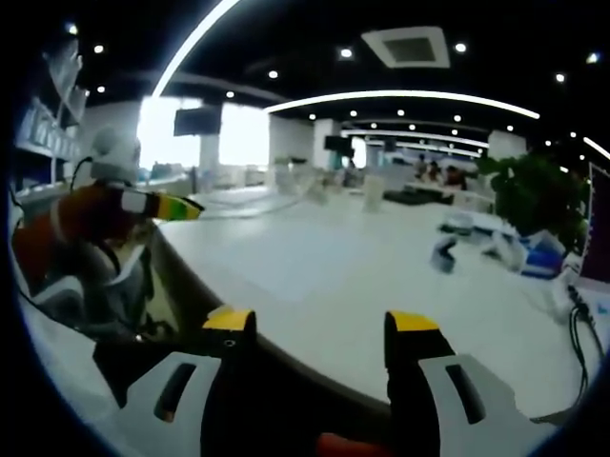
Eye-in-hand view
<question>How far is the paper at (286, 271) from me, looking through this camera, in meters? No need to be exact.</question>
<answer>0.29</answer>
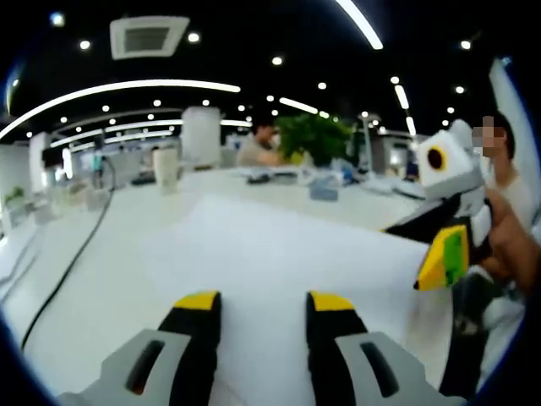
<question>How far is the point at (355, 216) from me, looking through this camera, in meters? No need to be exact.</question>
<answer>0.30</answer>
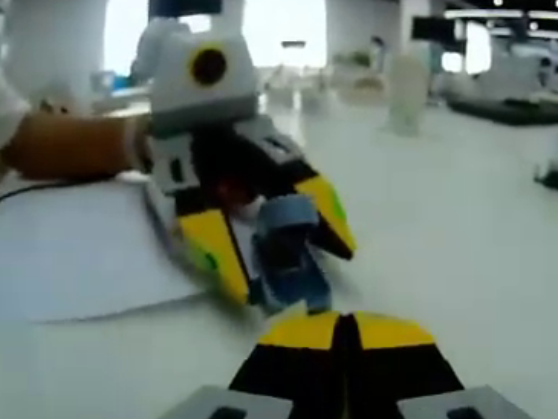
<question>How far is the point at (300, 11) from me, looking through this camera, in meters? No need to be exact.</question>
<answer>4.75</answer>
